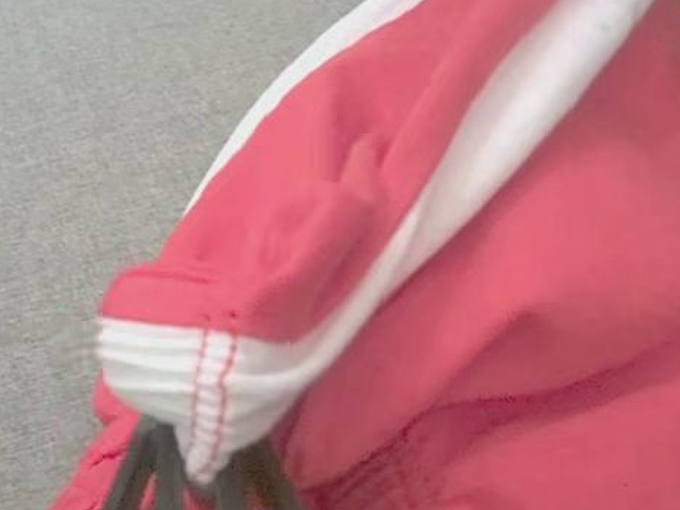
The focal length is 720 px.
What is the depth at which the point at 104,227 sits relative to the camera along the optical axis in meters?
0.20

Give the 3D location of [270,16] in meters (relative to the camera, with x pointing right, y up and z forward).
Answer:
(-0.028, 0.092, 0.297)

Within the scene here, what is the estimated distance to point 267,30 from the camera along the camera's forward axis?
0.29 metres

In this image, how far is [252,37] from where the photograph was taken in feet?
0.93

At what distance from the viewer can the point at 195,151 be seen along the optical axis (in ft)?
0.75

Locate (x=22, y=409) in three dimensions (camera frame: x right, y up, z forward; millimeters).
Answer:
(-74, -35, 156)

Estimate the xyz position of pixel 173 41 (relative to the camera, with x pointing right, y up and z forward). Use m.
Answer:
(-0.063, 0.080, 0.278)

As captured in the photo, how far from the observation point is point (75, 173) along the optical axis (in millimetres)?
217

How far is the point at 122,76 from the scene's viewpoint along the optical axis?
259 millimetres

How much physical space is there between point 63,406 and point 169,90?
0.13m

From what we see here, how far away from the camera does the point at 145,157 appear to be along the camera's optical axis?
0.22m

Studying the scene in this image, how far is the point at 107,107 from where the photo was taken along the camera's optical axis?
24.3 cm

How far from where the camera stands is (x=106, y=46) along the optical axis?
276 millimetres
